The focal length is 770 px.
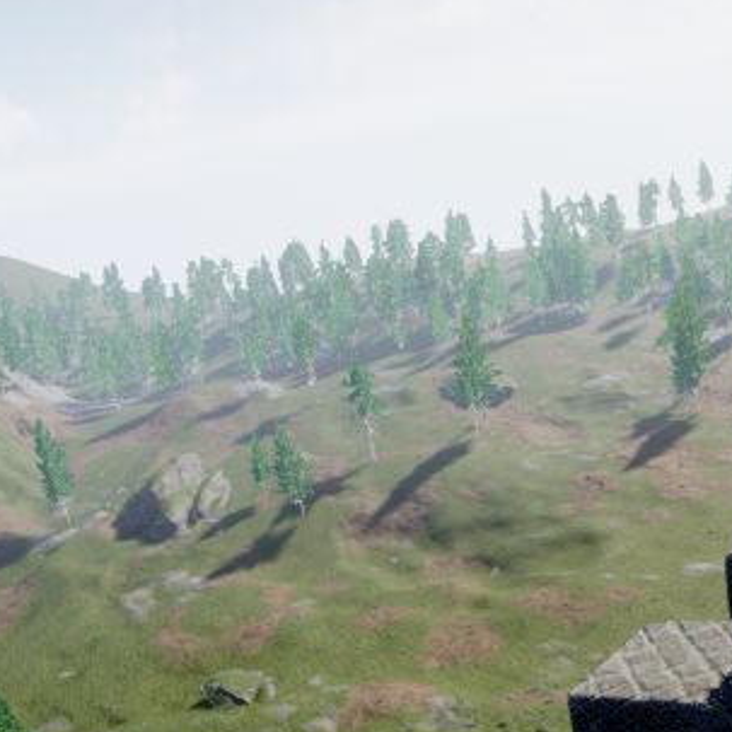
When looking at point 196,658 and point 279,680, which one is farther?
point 196,658

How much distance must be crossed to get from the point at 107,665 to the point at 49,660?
6.10 meters

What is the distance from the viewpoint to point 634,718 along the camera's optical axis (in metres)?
6.64

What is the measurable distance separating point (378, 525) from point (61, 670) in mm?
32716

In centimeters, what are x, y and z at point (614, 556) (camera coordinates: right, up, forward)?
(1915, -1503, 6361)

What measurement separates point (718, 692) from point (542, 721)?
3851 cm

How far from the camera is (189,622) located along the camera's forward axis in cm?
6398

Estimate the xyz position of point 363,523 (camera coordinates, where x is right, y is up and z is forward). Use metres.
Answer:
(-0.71, -15.99, 79.45)

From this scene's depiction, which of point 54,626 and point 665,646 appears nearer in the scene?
point 665,646

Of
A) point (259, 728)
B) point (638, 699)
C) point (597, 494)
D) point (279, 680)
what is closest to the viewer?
point (638, 699)

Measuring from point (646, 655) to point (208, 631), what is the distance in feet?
197

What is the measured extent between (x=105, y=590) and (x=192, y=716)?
26.7 meters

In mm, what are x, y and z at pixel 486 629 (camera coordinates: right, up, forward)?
(8247, -18809, 56976)

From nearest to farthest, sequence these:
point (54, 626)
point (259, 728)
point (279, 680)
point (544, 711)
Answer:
1. point (544, 711)
2. point (259, 728)
3. point (279, 680)
4. point (54, 626)

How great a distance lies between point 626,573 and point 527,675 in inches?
573

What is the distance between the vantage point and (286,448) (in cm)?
7761

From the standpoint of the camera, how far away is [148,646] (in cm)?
6129

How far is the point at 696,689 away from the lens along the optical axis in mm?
6312

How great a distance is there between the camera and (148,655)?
197ft

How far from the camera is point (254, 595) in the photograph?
67.5 meters

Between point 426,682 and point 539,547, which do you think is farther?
point 539,547

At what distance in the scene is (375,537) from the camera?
78.5 meters

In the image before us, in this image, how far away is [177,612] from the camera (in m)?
65.8
